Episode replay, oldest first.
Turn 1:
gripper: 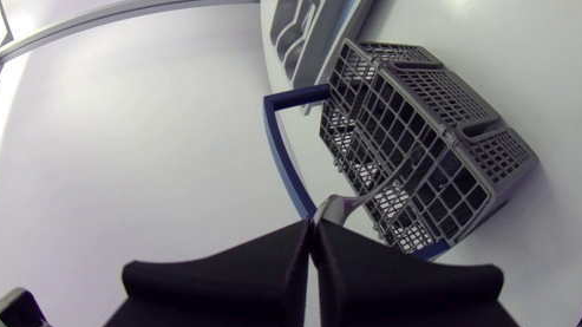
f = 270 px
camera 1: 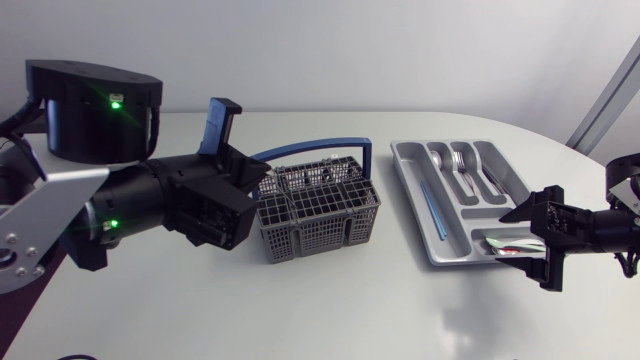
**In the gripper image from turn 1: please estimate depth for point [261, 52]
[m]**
Maybe 1.046 metres.

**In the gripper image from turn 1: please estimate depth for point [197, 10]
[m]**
It's about 1.108 metres away.

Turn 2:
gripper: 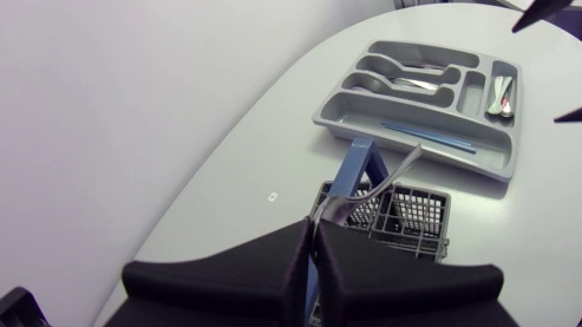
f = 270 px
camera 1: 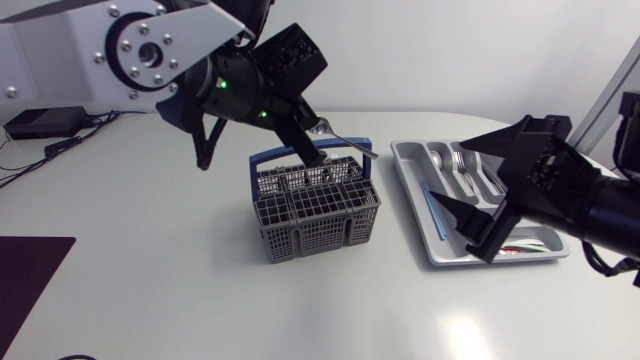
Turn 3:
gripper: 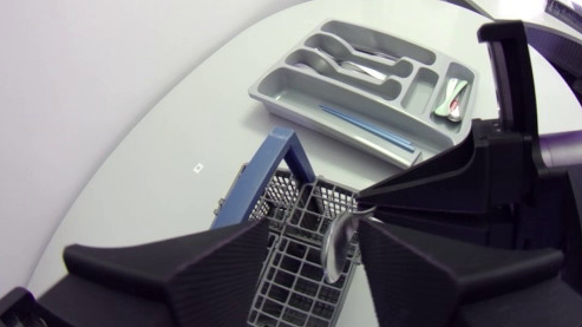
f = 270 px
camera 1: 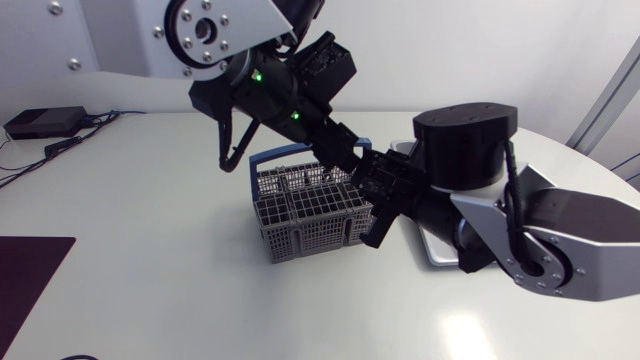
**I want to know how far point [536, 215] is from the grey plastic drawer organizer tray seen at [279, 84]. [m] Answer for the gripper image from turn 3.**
0.469 metres or so.

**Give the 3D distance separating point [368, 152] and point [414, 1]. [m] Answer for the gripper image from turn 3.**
Estimated: 0.594 metres.

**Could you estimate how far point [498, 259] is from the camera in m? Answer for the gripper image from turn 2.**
That's 0.253 metres.

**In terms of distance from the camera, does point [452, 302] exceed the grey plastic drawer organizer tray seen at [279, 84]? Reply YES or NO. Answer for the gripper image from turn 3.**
NO

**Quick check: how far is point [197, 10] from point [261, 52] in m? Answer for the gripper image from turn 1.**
0.453 metres or so.

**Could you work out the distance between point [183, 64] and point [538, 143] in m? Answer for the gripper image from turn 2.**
0.741 metres

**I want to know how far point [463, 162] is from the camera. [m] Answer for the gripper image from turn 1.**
0.163 metres, roughly.

